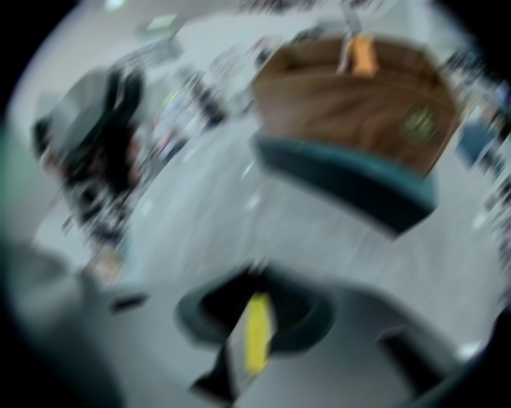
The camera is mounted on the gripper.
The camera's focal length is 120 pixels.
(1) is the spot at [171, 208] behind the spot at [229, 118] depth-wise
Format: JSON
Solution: {"value": false}
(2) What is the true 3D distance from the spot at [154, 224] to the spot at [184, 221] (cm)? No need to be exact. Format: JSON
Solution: {"value_cm": 15}
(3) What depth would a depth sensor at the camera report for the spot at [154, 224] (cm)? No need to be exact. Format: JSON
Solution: {"value_cm": 28}
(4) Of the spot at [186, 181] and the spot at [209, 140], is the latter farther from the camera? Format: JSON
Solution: {"value": true}
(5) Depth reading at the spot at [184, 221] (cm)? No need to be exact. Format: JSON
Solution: {"value_cm": 23}
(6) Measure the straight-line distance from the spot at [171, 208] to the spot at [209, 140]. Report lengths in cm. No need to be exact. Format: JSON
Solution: {"value_cm": 33}
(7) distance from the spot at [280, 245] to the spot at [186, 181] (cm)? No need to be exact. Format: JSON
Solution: {"value_cm": 33}
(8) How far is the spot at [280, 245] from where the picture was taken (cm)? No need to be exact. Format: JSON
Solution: {"value_cm": 14}
